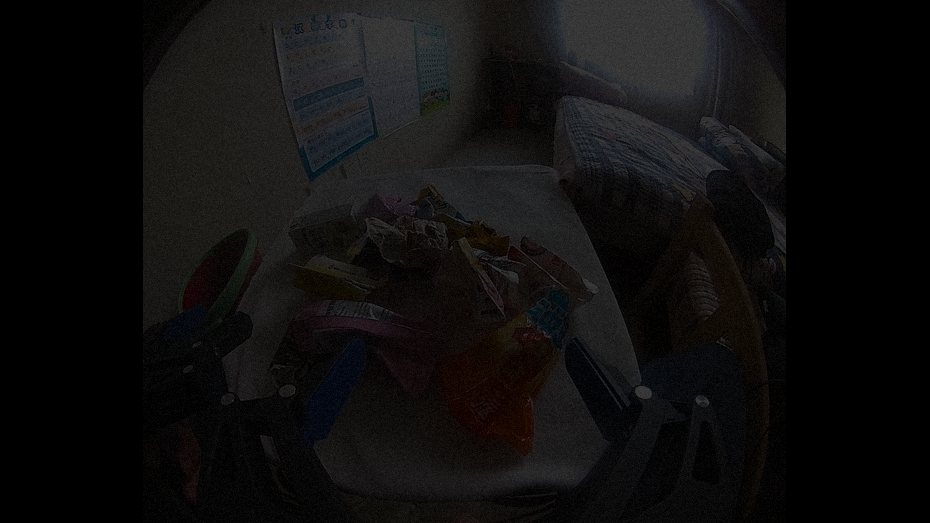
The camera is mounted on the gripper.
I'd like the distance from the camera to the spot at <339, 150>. roughly 0.731 m
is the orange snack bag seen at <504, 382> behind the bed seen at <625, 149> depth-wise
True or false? false
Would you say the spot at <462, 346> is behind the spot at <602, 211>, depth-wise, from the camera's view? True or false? false
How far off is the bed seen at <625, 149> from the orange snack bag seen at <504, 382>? roughly 0.699 m
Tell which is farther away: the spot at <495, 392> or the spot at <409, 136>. the spot at <409, 136>
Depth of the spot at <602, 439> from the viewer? roughly 0.159 m
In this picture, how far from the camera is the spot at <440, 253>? roughly 0.252 m
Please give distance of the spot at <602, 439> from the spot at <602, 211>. roughly 0.414 m
